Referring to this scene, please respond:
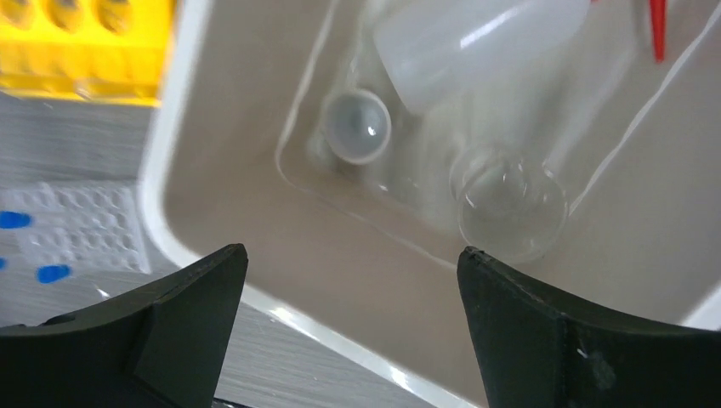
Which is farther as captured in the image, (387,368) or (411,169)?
(411,169)

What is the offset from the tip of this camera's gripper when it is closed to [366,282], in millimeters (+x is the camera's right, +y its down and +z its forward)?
(9, 21, 44)

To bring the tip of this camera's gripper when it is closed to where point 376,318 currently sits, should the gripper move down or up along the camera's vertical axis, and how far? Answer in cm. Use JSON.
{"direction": "down", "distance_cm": 3.3}

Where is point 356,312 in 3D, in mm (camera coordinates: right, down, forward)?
(0, 47, 168)

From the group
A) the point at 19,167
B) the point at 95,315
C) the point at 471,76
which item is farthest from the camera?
the point at 19,167

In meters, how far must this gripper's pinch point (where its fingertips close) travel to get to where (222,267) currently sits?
0.05

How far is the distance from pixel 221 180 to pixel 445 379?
143mm

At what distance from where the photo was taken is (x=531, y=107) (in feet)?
0.79

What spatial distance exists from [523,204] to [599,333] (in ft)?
0.70

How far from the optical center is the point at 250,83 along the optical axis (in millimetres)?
183

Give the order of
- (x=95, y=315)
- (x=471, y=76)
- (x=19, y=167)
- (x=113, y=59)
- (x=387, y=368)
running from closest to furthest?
(x=95, y=315) < (x=387, y=368) < (x=471, y=76) < (x=113, y=59) < (x=19, y=167)

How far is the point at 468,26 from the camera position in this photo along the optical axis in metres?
0.19

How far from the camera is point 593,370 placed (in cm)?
6.4

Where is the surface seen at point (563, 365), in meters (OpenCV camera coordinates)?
(0.042, 0.031, 0.073)

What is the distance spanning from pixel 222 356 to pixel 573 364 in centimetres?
10.5

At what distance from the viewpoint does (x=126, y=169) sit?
1.072 feet

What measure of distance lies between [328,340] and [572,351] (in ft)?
0.34

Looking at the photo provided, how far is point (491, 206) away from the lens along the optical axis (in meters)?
0.27

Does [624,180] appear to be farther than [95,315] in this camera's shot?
Yes

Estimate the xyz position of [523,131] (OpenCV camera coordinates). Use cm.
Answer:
(11.2, -5.2, 24.5)

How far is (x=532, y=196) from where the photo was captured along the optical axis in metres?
0.26

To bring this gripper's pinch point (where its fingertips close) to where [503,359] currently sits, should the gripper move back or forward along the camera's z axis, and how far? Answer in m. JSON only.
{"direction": "back", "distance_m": 0.047}

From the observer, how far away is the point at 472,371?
160 mm

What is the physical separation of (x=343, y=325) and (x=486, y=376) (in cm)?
6.2

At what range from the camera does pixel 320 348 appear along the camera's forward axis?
34.0 centimetres

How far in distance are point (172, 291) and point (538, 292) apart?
9.4cm
